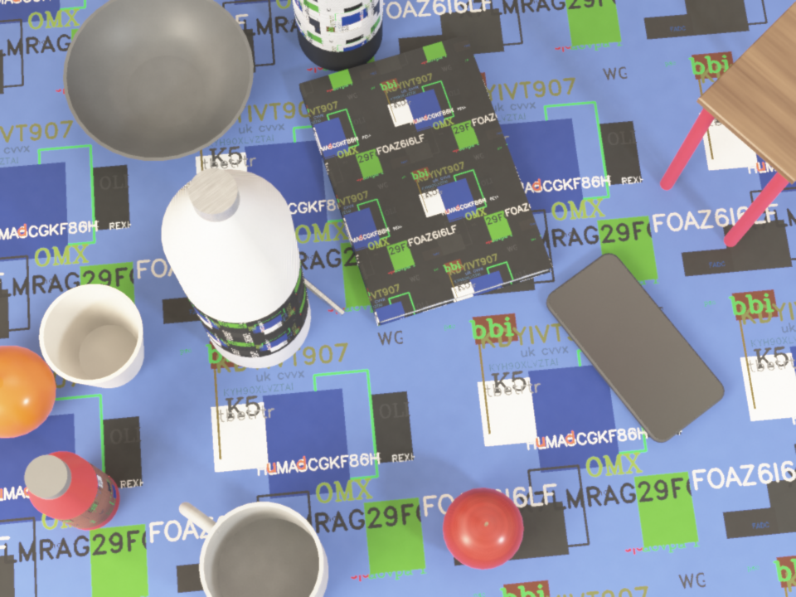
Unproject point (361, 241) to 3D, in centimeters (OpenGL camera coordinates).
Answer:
(-3.0, 4.8, -111.8)

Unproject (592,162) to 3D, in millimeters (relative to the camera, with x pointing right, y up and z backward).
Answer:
(169, 119, -1154)

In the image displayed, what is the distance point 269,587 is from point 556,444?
0.259 metres

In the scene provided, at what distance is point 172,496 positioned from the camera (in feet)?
3.524

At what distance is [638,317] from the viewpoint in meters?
1.110

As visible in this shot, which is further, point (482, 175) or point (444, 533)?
point (482, 175)

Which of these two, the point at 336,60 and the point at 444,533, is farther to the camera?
the point at 336,60

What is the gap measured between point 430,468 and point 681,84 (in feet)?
1.338

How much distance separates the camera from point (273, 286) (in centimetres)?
90.4

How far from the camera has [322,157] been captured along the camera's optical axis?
1150 mm

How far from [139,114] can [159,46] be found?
66mm

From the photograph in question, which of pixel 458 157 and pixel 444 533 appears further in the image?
pixel 458 157

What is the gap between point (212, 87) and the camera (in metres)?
1.163

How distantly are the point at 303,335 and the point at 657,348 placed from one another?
0.294 m

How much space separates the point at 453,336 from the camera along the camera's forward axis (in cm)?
111.2

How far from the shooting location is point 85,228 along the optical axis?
3.716 feet

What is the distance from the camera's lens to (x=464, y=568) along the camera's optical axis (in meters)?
1.062

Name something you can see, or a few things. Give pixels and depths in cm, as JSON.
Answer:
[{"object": "phone", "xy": [635, 347], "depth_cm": 110.3}, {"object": "bottle", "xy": [71, 490], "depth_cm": 95.2}]
